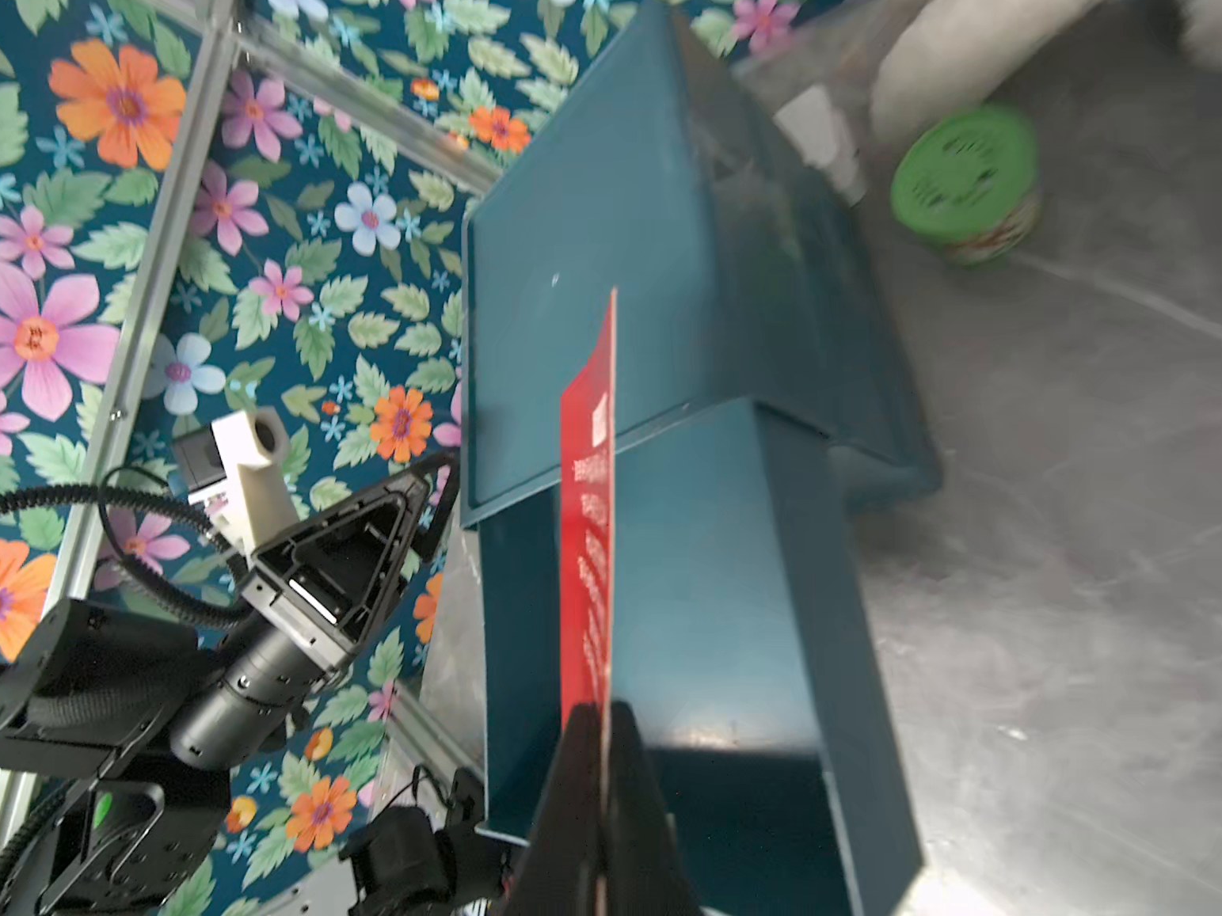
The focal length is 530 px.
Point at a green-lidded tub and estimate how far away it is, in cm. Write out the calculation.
Pixel: (966, 198)
Edges: (921, 138), (1034, 226)
Size in the image = sqrt((1034 - 921)^2 + (226 - 138)^2) = 143 px
Physical size ≈ 7.7 cm
Distance from the camera = focal length * physical size / size in the image = 530 * 7.7 / 143 = 28.5 cm
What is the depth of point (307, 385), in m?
0.726
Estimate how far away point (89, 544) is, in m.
0.579
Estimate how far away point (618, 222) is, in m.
0.240
